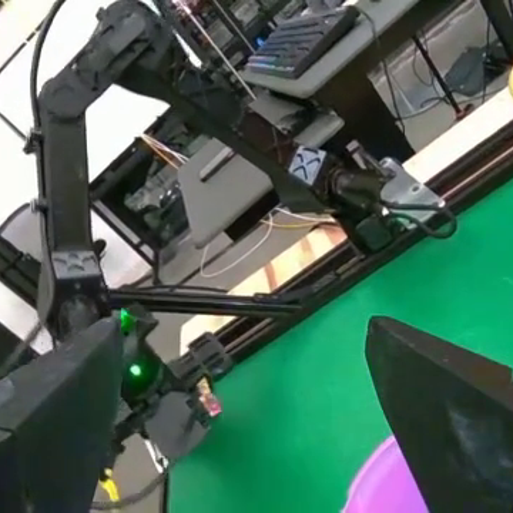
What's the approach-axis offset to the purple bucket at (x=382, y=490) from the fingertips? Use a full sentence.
Depth-wise, along the approach, the purple bucket lies in front of the fingers by 9.1 centimeters.
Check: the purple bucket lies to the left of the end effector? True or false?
false
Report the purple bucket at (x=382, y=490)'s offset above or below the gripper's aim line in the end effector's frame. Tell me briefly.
Move the gripper 14.8 centimeters down.
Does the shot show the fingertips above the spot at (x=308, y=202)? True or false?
False.
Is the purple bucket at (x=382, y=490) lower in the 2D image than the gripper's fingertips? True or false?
True.
